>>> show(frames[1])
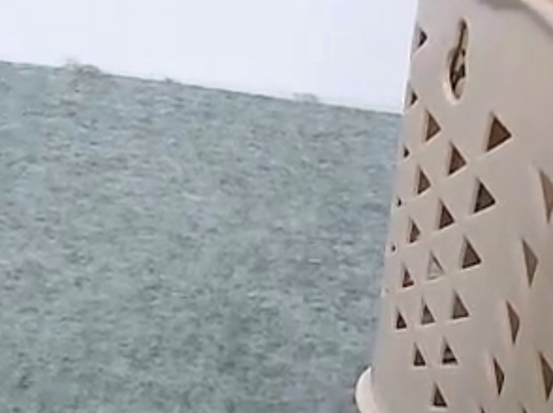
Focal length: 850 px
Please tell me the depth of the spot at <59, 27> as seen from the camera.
46.8 cm
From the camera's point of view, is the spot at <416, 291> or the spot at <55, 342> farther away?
the spot at <55, 342>
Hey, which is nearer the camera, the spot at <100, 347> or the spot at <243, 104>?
the spot at <100, 347>
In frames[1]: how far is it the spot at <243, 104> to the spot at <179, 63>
4.3 cm
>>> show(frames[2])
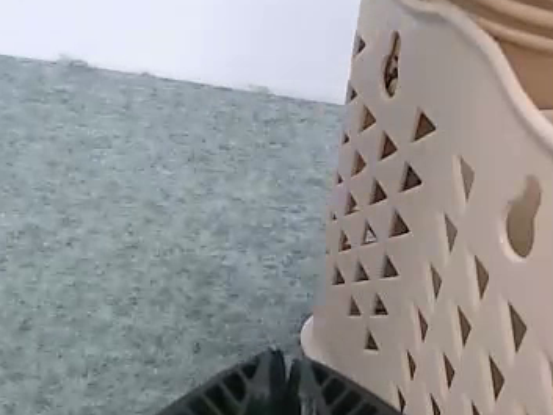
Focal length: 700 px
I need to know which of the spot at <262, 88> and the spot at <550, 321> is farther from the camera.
the spot at <262, 88>
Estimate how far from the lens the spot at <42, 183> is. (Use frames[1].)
38.2 cm
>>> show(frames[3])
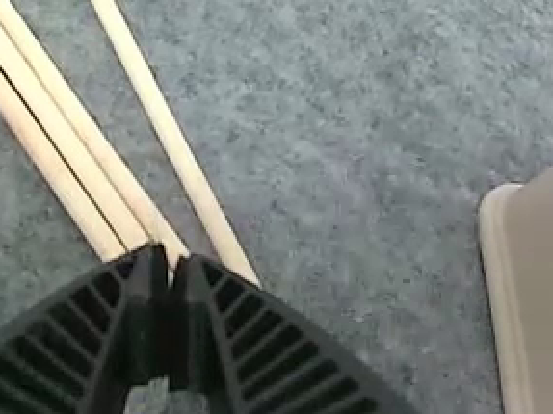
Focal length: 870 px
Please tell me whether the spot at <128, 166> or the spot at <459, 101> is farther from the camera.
the spot at <459, 101>
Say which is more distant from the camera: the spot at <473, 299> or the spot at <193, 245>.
the spot at <473, 299>
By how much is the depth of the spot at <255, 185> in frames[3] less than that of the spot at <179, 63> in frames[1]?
24.6 cm
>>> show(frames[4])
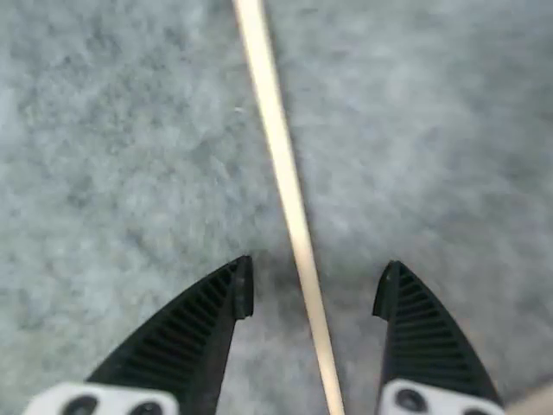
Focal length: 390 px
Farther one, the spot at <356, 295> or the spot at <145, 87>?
the spot at <356, 295>
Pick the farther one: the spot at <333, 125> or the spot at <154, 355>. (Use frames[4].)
the spot at <333, 125>
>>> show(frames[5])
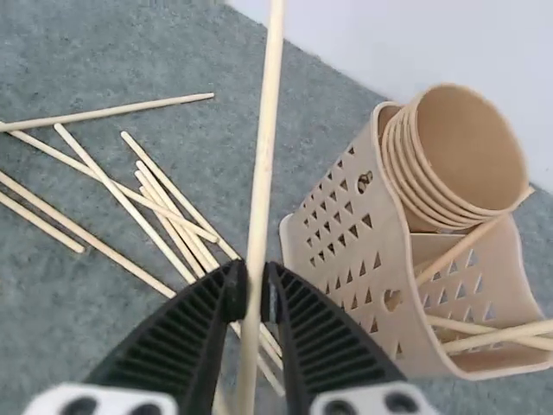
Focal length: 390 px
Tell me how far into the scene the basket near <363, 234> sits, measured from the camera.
23.0 cm
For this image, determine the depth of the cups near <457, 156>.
23.6 cm
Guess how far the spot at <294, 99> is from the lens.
44.3 cm
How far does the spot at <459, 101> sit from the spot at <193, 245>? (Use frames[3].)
11.2 cm
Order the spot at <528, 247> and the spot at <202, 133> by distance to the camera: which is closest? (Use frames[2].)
the spot at <528, 247>
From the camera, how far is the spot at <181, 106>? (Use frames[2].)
43.6 cm
